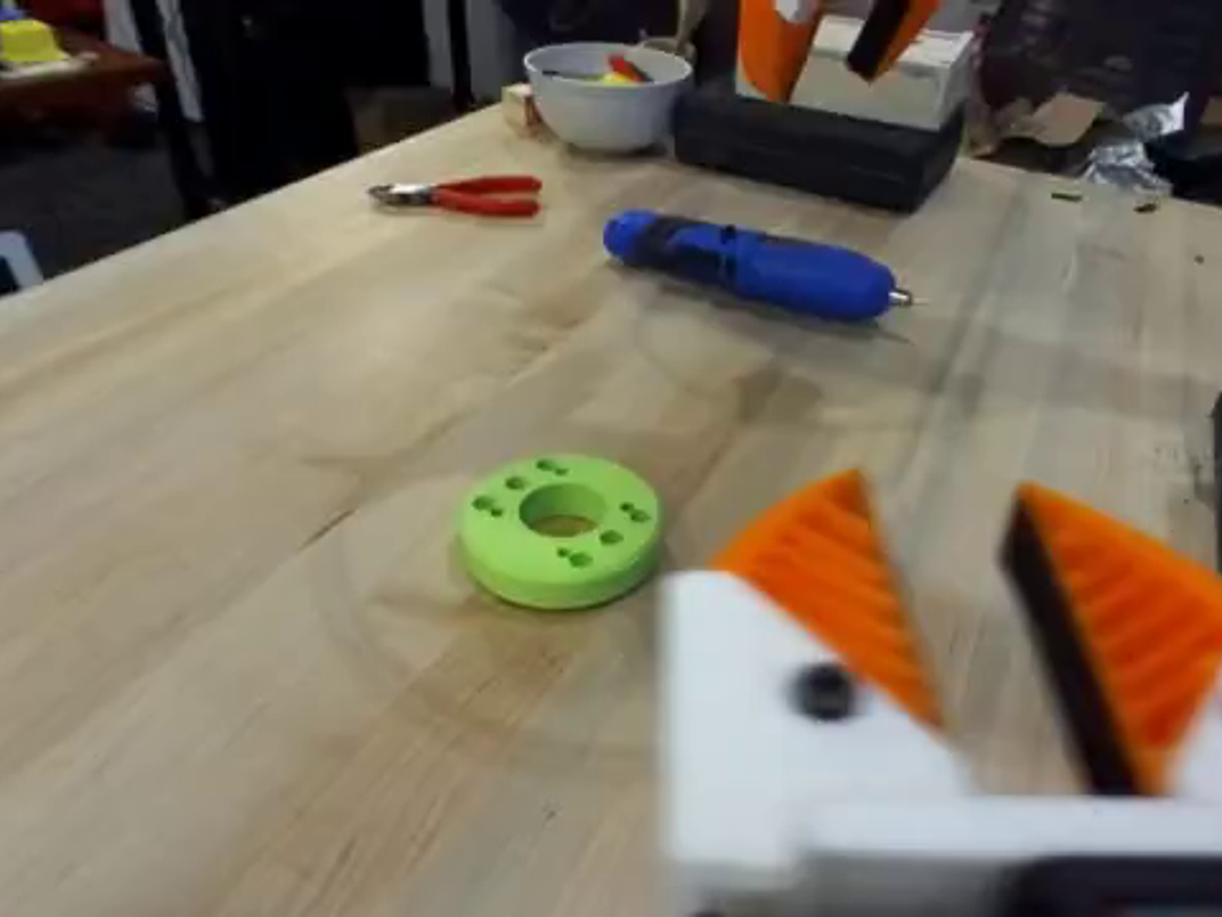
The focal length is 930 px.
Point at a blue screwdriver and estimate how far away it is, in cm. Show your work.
Pixel: (813, 278)
Opposite edges: (605, 237), (912, 299)
Apparent size = √((912 - 605)² + (299 - 237)²) = 313 px
Physical size ≈ 21.8 cm
Depth = focal length × physical size / apparent size = 930 × 21.8 / 313 = 64.8 cm
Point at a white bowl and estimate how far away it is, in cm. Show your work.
Pixel: (609, 118)
Opposite edges: (535, 98), (675, 98)
Apparent size = 675 - 535 = 140 px
Physical size ≈ 12.3 cm
Depth = focal length × physical size / apparent size = 930 × 12.3 / 140 = 81.7 cm
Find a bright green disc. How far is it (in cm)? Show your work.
Pixel: (558, 518)
Opposite edges: (459, 531), (658, 531)
Apparent size = 658 - 459 = 199 px
Physical size ≈ 8.4 cm
Depth = focal length × physical size / apparent size = 930 × 8.4 / 199 = 39.3 cm
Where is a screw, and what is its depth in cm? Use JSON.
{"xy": [823, 696], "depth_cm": 11.0}
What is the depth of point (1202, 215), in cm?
84.9
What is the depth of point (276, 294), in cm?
59.7
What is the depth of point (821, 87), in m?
0.798
